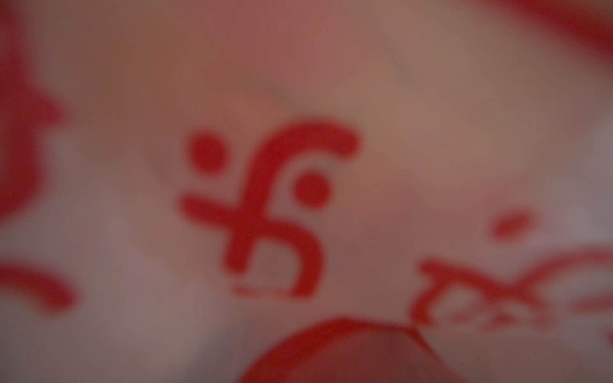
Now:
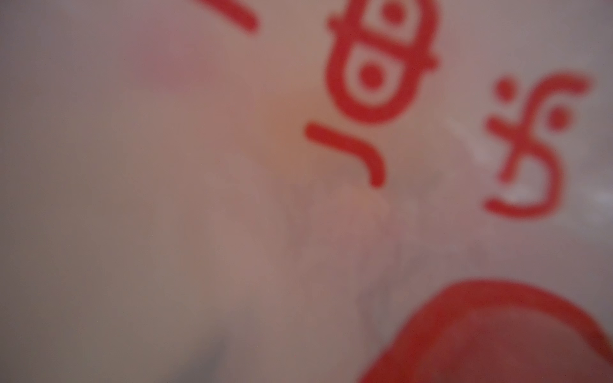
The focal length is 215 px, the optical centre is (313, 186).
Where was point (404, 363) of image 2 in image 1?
on the gripper
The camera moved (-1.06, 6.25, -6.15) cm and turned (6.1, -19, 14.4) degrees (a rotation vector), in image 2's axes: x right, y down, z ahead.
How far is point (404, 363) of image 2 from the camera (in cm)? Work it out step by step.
In image 1: it moves with the camera, so can't triangulate
Depth by eye ≈ 6.3 cm
